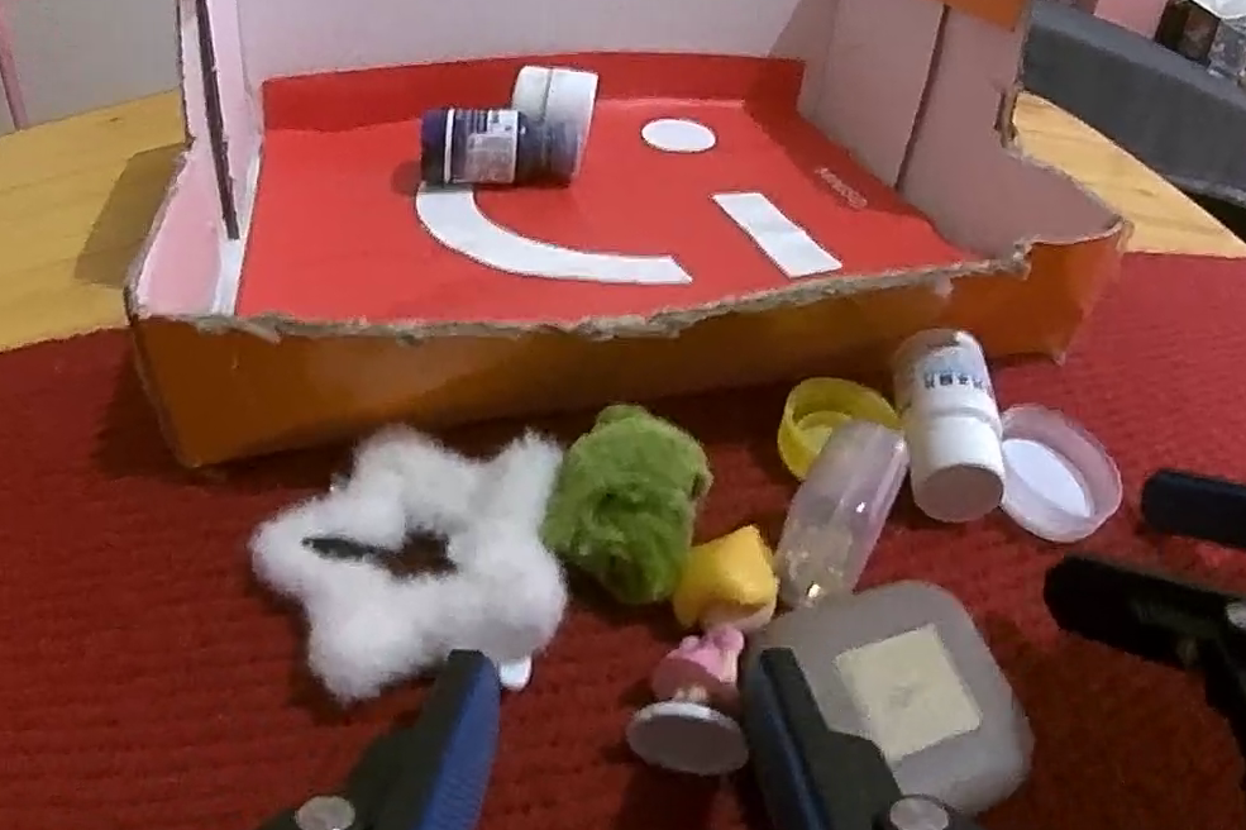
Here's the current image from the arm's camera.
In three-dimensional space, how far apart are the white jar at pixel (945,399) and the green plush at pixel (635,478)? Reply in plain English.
Measured in 3D, the distance from the white jar at pixel (945,399) to the green plush at pixel (635,478) is 0.086 meters.
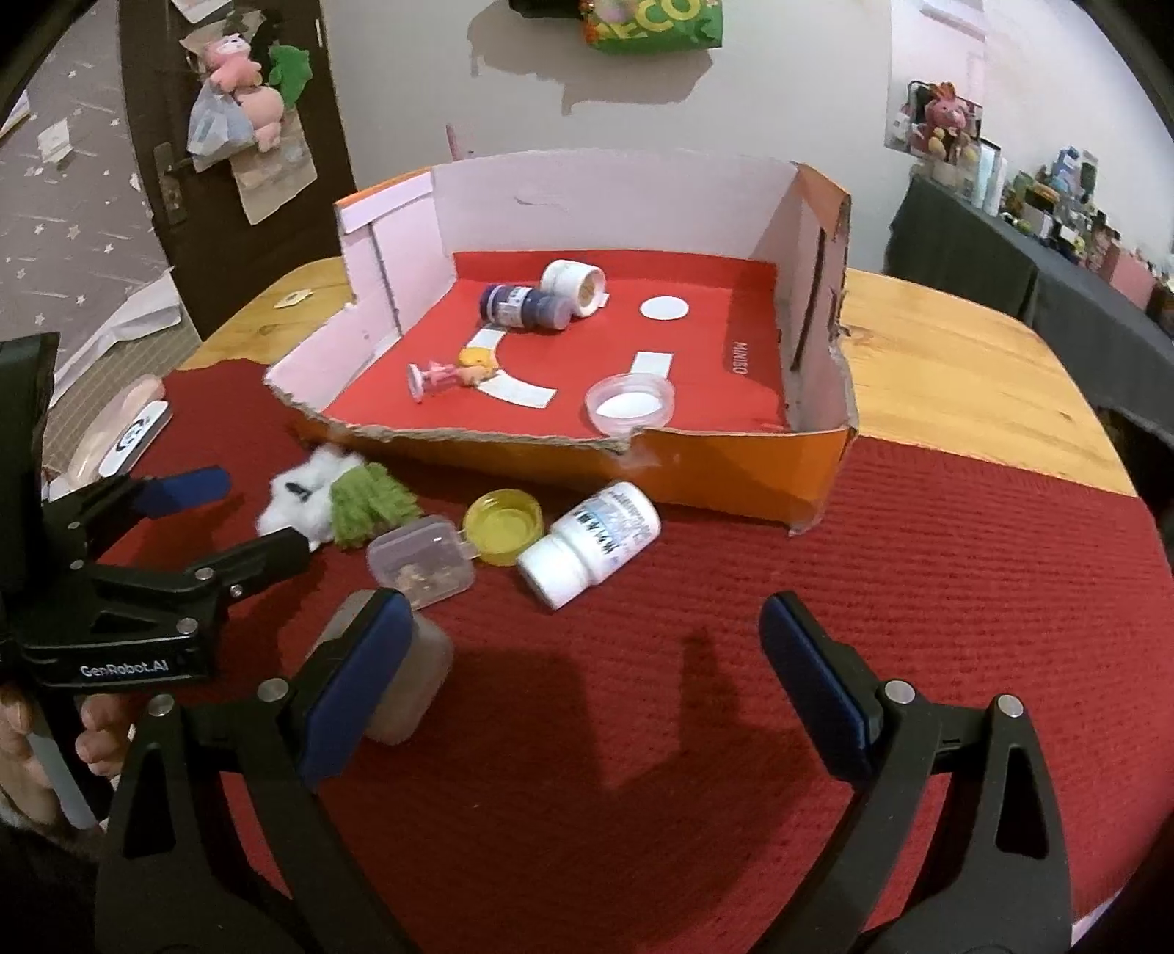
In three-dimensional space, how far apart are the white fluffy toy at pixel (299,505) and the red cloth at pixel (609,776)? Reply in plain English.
Measured in 3D, the distance from the white fluffy toy at pixel (299,505) to the red cloth at pixel (609,776) is 0.169 meters.
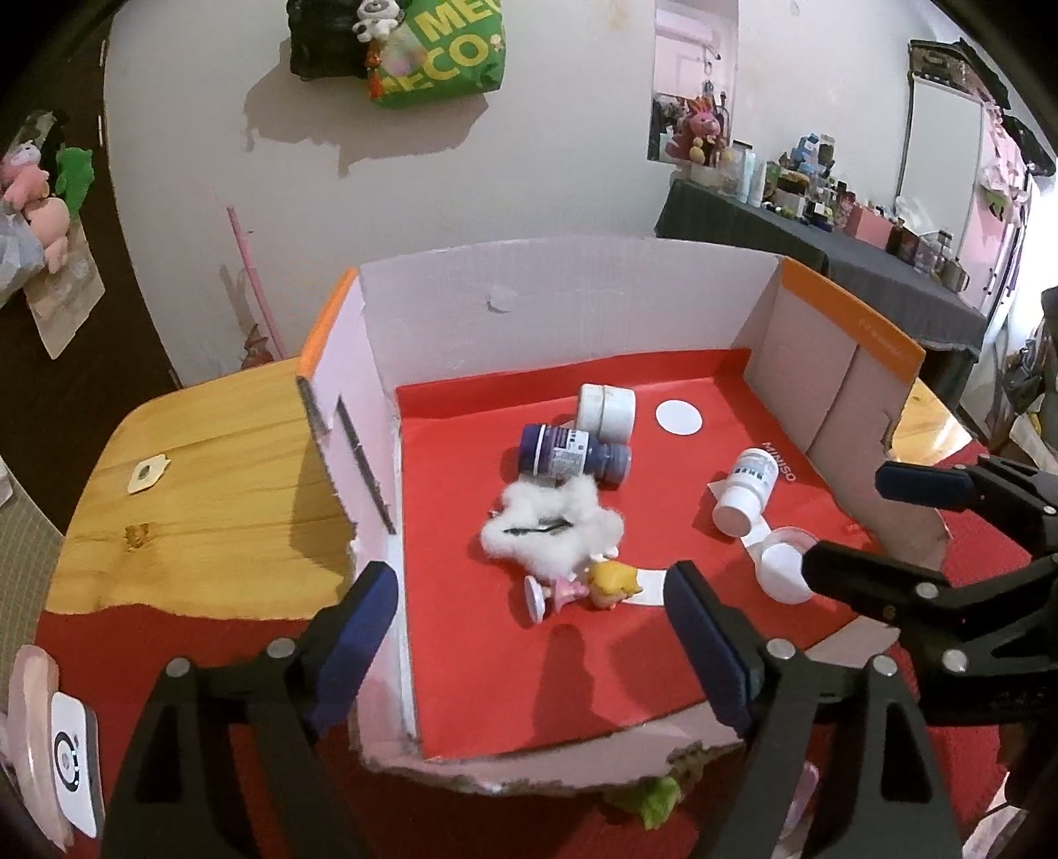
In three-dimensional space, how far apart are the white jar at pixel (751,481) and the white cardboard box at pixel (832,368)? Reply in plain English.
Measured in 3D, the distance from the white jar at pixel (751,481) to the white cardboard box at pixel (832,368) is 0.104 meters.
